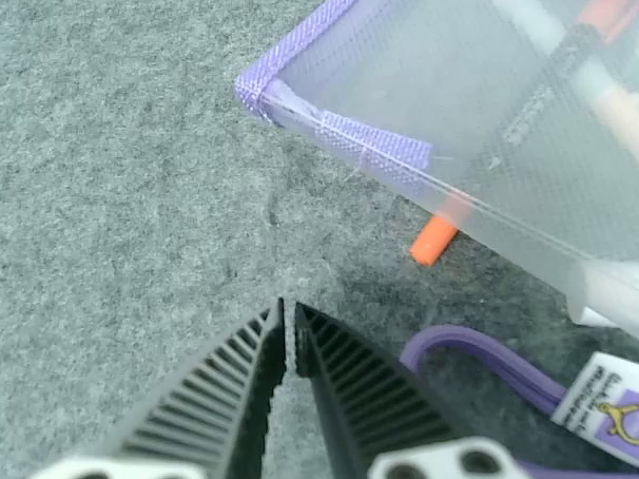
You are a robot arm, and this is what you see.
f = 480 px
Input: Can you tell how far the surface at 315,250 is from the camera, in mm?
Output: 177 millimeters.
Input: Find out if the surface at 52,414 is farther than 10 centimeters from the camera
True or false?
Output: true
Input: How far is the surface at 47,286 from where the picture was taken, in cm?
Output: 19 centimeters from the camera.
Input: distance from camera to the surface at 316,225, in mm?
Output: Its depth is about 180 millimeters.
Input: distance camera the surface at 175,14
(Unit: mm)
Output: I'd estimate 231 millimeters.
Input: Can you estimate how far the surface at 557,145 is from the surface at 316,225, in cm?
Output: approx 9 centimeters
